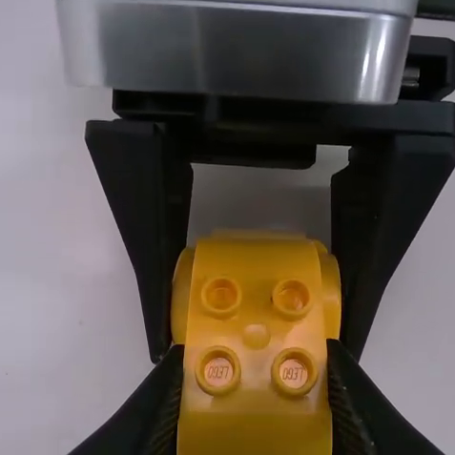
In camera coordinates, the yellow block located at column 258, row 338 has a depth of 9 cm.
